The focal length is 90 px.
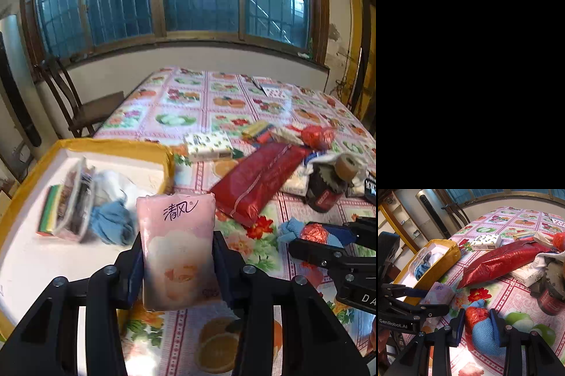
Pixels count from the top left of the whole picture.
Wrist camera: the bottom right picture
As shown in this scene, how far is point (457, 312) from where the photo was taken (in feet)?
0.49

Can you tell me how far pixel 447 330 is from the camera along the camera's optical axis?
0.237 feet

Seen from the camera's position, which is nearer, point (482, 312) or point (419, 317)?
point (419, 317)

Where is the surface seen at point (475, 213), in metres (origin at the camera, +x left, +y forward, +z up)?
(-0.048, 1.264, 1.277)

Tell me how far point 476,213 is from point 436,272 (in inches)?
64.30

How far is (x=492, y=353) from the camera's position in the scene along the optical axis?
0.07m

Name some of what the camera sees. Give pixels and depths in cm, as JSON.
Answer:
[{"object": "white tissue pack", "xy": [528, 275], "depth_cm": 9.7}]

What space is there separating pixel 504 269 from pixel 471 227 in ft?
1.05

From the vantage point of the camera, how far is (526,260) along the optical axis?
0.11m

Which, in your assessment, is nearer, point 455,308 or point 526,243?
point 526,243

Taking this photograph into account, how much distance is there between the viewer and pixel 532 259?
4.13 inches

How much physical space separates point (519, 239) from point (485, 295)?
154 millimetres

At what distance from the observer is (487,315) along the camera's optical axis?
0.326 ft

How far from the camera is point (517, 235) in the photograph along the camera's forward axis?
0.18 metres

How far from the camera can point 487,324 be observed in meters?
0.09

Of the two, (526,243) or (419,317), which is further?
(526,243)

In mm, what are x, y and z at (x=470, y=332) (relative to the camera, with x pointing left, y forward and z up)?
(2, 93, -58)

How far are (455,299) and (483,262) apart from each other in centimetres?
8.7
